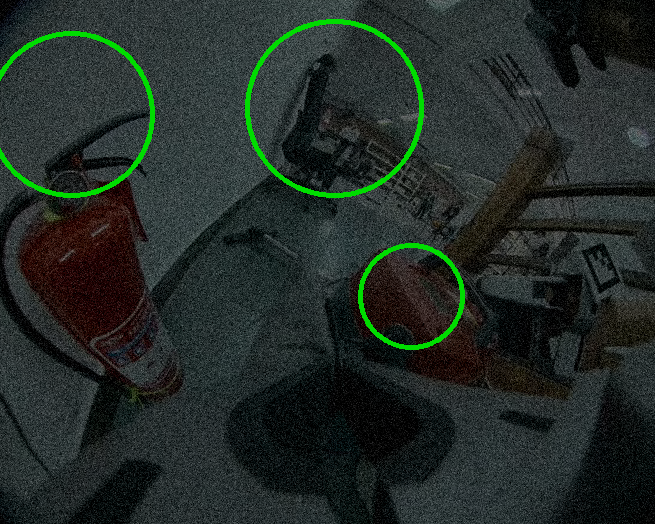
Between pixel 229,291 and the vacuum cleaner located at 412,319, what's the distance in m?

0.58 meters.

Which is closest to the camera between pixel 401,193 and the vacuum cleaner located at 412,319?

The vacuum cleaner located at 412,319.

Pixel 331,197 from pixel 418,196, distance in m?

4.32 meters.

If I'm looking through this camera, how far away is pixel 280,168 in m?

2.01 meters.

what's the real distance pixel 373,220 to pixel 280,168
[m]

1.33 meters.

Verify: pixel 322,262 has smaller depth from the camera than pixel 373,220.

Yes.

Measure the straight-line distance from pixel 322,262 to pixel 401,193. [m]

5.35 meters.

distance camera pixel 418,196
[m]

5.18 meters.

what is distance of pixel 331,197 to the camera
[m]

2.20 meters.

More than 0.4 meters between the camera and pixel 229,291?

Yes.

